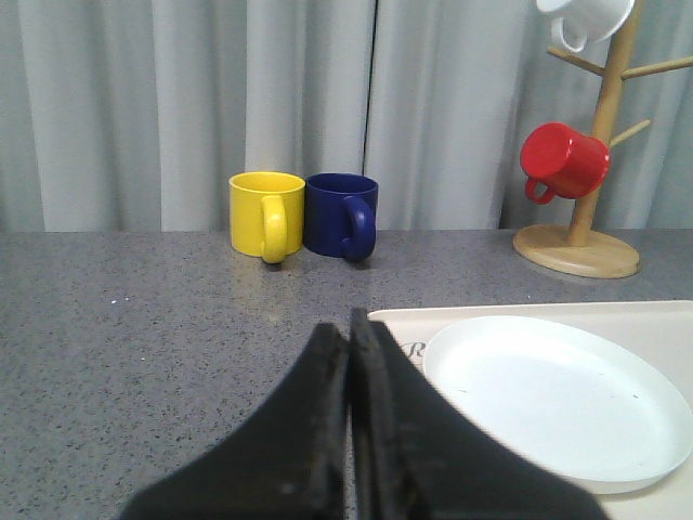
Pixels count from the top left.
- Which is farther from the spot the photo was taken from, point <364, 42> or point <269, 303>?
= point <364, 42>
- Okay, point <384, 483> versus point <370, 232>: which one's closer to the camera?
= point <384, 483>
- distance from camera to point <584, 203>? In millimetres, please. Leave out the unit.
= 648
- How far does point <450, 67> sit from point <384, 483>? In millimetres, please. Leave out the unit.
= 647
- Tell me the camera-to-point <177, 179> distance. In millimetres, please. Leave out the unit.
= 653
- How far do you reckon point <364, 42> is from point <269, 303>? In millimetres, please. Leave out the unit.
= 324
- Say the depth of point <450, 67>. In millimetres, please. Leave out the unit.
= 663
